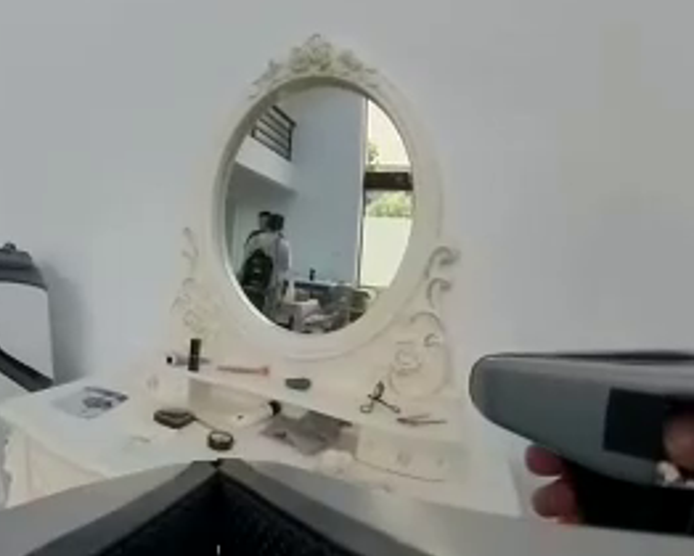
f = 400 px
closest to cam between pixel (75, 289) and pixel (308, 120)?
pixel (308, 120)
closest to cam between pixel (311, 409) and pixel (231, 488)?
pixel (231, 488)
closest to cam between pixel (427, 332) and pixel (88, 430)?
pixel (88, 430)
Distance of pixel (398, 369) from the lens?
80.2 centimeters
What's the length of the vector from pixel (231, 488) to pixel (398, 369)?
73.1 centimeters
